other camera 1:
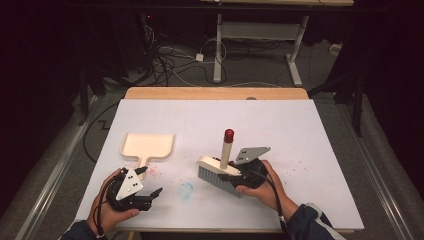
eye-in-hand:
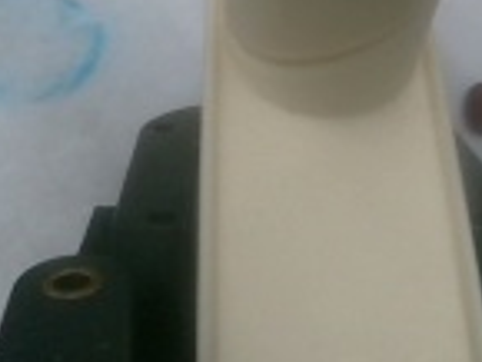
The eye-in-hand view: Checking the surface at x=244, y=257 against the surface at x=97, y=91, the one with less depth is the surface at x=244, y=257.
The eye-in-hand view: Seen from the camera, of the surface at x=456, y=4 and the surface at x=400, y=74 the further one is the surface at x=456, y=4.
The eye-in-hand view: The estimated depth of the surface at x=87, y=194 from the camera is 18 cm.
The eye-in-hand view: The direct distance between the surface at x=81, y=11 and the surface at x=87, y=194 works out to 6 cm.
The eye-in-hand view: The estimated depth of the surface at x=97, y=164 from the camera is 18 cm.
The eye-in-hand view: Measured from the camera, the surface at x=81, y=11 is 21 cm away.
